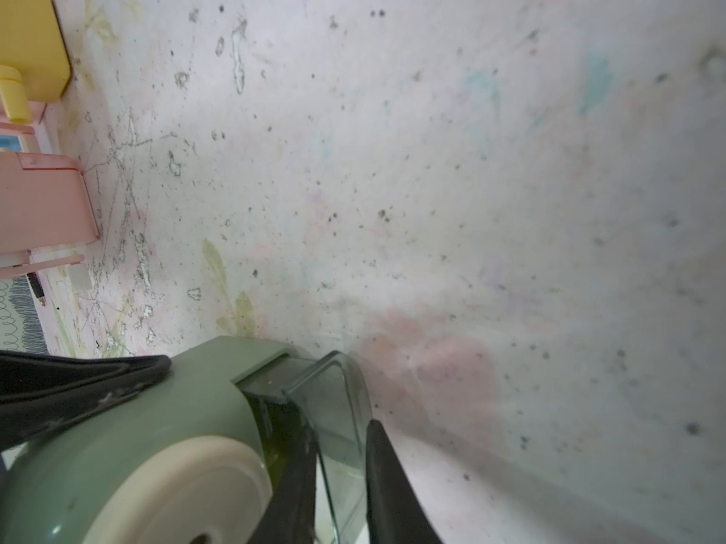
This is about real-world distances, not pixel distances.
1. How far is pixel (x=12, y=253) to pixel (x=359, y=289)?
24.5 centimeters
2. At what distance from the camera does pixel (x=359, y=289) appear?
10.2 centimeters
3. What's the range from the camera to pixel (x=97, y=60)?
16.6 centimeters
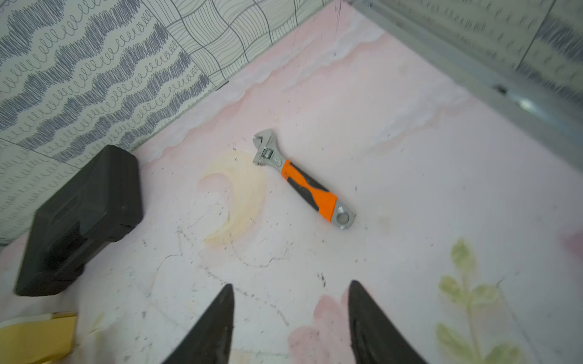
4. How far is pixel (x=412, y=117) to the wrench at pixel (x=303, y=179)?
15.4 centimeters
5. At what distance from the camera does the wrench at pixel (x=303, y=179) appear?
26.5 centimeters
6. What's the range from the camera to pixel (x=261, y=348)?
22.1 centimeters
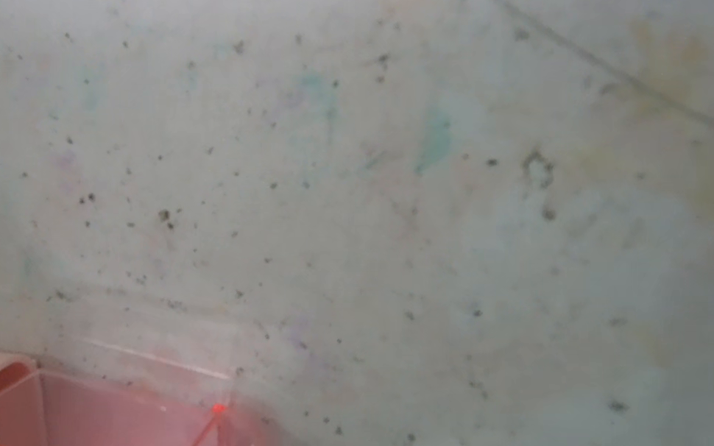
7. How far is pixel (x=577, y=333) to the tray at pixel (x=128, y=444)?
9.4 centimeters
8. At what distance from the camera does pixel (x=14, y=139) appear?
9.4 centimeters
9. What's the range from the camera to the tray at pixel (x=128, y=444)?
10.7 centimeters
